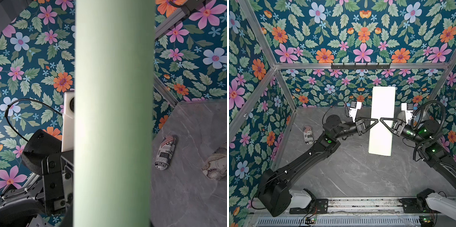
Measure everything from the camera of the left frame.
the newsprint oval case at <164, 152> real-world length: 6.5 in.
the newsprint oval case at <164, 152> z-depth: 24.6 in.
